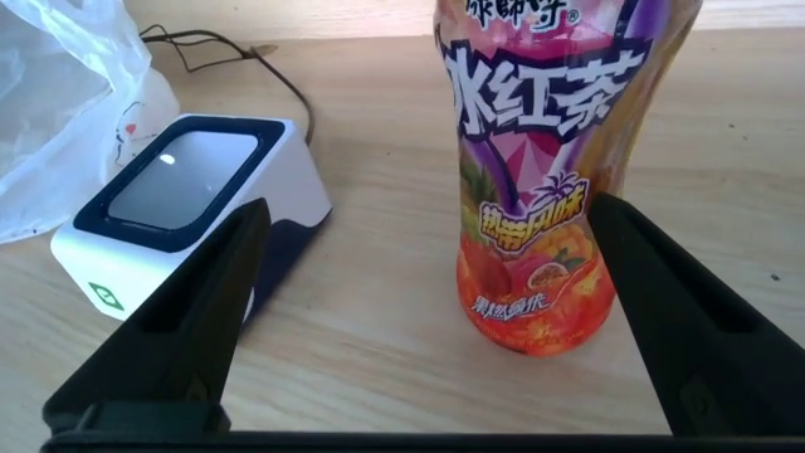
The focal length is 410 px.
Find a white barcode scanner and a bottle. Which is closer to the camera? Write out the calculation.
White barcode scanner: at (222, 161), depth ≈ 21.6 cm
Bottle: at (557, 63), depth ≈ 8.3 cm
Compare the depths: 8.3 < 21.6
Answer: bottle
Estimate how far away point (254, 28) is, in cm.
52.0
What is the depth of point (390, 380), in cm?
17.2
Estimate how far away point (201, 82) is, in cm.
47.7
